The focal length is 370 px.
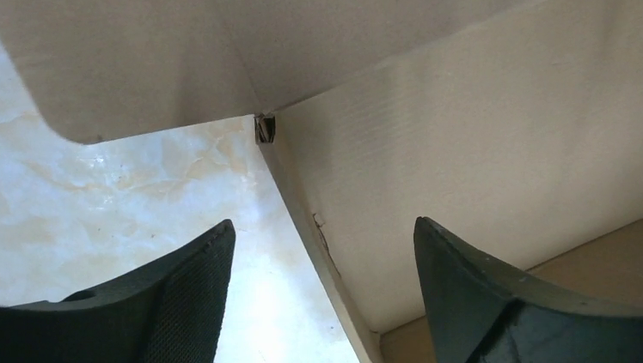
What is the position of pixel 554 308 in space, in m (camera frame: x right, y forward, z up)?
(0.039, 0.061, -0.021)

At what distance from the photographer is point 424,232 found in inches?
5.23

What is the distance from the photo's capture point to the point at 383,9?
0.380 feet

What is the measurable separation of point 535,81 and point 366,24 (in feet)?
0.44

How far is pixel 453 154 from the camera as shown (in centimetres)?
20.9

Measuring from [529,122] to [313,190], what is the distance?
131 millimetres

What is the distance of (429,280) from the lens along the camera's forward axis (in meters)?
0.13

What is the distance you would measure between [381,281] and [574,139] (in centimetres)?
14.8

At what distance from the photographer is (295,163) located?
193 millimetres

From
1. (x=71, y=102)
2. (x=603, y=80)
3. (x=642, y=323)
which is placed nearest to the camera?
(x=642, y=323)

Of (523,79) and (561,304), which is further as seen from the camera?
(523,79)

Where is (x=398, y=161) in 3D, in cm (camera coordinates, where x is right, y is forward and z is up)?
(4.2, 20.4, 1.1)

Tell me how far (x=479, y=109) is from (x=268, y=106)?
133 mm

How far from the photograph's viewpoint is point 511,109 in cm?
20.5

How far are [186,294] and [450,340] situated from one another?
7.4 centimetres

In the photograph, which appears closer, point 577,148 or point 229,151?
point 229,151

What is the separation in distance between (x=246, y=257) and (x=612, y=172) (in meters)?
0.24

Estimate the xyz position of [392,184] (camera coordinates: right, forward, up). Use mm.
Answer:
(40, 210, -2)

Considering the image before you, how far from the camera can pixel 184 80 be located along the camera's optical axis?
0.11m

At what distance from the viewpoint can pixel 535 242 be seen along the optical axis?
25.1cm

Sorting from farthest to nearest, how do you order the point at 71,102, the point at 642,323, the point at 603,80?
1. the point at 603,80
2. the point at 71,102
3. the point at 642,323

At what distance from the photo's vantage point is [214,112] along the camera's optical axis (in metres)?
0.12

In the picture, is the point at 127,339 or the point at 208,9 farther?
the point at 208,9
